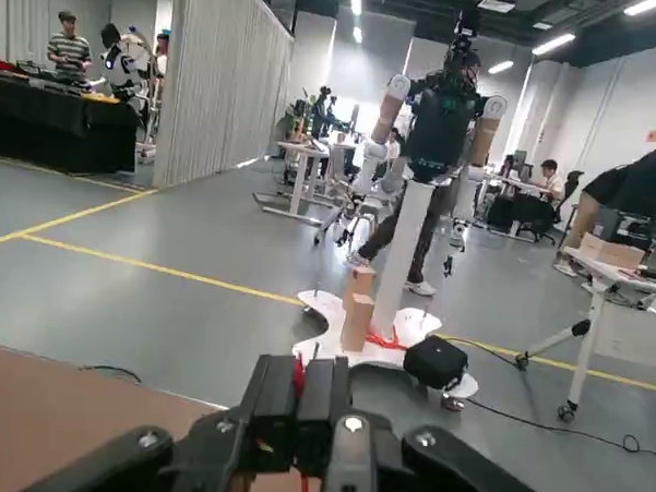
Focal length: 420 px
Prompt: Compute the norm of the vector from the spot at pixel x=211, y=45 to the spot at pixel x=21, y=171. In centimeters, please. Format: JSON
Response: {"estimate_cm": 235.5}

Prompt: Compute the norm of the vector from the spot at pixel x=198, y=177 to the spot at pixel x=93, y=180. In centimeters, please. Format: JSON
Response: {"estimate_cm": 135.3}

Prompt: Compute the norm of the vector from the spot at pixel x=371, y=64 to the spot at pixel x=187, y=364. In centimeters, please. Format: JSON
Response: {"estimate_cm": 624.5}

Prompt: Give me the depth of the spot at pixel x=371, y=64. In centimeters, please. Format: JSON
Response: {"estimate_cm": 683.8}

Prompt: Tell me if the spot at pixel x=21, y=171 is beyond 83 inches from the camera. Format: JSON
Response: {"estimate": true}

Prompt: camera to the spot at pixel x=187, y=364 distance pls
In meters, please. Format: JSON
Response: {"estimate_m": 1.805}

